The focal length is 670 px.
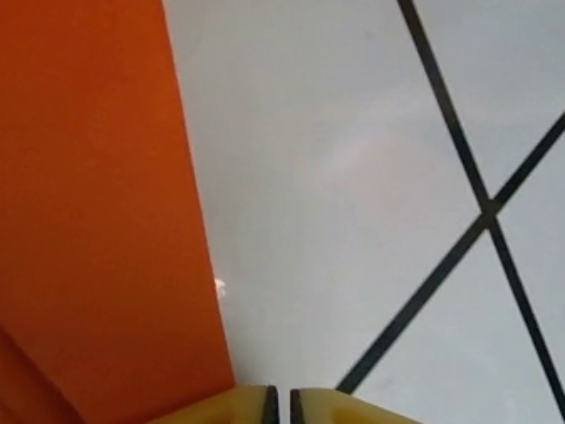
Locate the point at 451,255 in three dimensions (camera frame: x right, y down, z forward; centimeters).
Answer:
(3.2, 0.8, 12.7)

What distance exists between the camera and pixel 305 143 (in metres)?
0.102

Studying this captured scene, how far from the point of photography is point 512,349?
14.3 centimetres

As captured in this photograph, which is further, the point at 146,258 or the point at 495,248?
the point at 495,248

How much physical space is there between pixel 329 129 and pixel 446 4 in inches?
1.47

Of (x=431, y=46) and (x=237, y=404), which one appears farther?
(x=431, y=46)

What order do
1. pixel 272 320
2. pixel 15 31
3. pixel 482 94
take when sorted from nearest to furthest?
pixel 15 31 → pixel 272 320 → pixel 482 94

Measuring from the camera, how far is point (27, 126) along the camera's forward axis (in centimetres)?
7.5

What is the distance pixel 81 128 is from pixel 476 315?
89mm

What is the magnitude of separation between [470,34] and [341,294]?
5.6 cm

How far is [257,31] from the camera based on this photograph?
9.4 cm

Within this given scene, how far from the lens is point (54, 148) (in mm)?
77

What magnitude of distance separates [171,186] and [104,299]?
0.016 metres

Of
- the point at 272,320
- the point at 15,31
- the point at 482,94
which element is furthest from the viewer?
the point at 482,94

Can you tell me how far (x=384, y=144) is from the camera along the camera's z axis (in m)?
0.113

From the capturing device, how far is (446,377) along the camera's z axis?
12.9 cm

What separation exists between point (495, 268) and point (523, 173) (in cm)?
2.2

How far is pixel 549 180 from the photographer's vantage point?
5.79 inches

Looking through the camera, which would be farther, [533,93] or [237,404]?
[533,93]

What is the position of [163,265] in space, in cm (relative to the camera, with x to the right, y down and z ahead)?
(-1.5, 0.7, 8.7)

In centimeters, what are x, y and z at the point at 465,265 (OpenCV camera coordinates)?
(3.5, 1.0, 13.0)

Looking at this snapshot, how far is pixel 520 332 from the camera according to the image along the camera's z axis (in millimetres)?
144

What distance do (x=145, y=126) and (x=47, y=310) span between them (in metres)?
0.025
